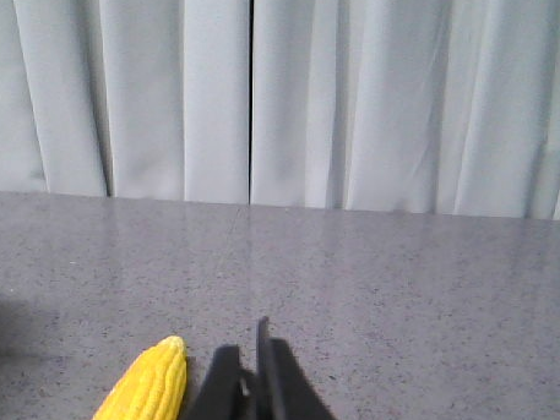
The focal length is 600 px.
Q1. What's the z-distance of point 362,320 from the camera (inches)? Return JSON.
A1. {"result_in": 21.6}

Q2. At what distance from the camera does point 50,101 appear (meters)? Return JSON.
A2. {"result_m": 0.776}

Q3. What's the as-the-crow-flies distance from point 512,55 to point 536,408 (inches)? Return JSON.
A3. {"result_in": 16.6}

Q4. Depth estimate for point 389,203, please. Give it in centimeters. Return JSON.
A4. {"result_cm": 79.3}

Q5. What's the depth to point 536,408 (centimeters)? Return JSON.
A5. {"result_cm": 45.0}

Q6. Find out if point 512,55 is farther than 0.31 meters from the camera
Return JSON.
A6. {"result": true}

